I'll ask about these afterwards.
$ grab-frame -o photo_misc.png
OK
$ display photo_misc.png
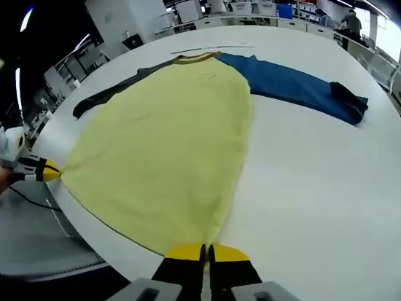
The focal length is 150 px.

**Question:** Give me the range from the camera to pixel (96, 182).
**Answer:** 18.8cm

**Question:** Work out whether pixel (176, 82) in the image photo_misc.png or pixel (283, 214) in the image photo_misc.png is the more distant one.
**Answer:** pixel (176, 82) in the image photo_misc.png

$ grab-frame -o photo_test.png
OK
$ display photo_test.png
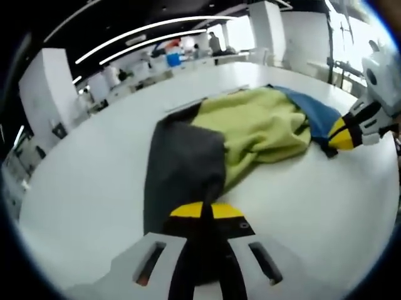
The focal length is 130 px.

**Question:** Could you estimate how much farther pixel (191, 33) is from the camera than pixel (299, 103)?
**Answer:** 414.7cm

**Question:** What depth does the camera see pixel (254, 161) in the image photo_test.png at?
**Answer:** 16.2cm

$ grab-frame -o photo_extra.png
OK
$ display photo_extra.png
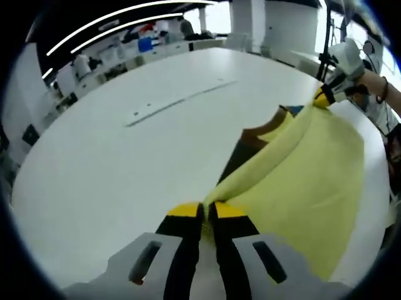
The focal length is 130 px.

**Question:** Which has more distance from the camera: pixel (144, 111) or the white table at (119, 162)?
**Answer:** pixel (144, 111)

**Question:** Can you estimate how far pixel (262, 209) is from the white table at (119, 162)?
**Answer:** 19.6cm

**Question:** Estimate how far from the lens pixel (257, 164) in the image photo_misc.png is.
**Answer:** 14.5cm

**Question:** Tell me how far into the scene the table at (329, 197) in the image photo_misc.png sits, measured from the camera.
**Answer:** 10.4cm

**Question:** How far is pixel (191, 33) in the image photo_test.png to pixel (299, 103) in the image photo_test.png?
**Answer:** 656.0cm

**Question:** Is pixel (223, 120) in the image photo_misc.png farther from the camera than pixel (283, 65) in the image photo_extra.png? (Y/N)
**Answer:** N

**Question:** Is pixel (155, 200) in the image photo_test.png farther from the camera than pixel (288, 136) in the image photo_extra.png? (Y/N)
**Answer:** N

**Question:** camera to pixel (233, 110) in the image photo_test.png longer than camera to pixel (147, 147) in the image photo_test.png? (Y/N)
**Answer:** Y

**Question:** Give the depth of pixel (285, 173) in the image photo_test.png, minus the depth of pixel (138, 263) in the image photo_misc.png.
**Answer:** 2.7cm

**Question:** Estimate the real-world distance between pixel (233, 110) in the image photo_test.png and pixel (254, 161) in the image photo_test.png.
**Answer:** 14.5cm

